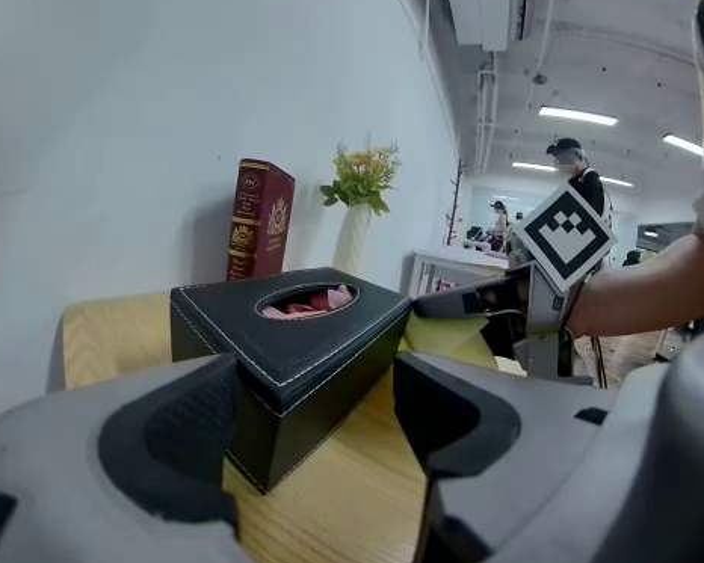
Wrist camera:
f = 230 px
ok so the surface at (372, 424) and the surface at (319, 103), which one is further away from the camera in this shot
the surface at (319, 103)
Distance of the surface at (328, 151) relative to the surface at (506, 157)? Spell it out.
four hundred ninety-nine centimetres
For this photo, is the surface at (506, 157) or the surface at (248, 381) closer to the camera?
the surface at (248, 381)
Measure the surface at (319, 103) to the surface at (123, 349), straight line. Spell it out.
sixty-three centimetres
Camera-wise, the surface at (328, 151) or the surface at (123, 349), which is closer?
the surface at (123, 349)
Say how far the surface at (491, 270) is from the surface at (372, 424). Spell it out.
one hundred forty-five centimetres
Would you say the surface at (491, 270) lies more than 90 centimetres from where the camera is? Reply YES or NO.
YES
